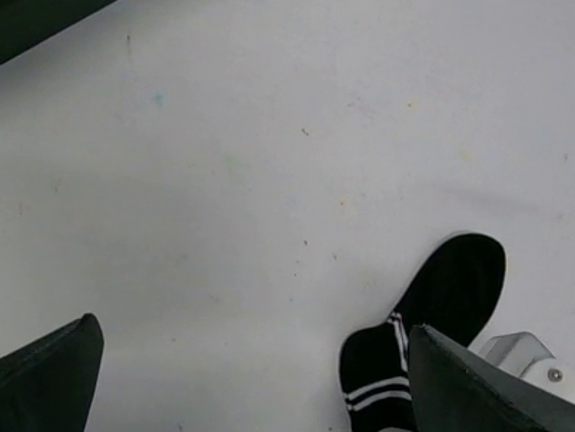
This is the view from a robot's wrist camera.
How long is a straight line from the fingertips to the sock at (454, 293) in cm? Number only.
33.3
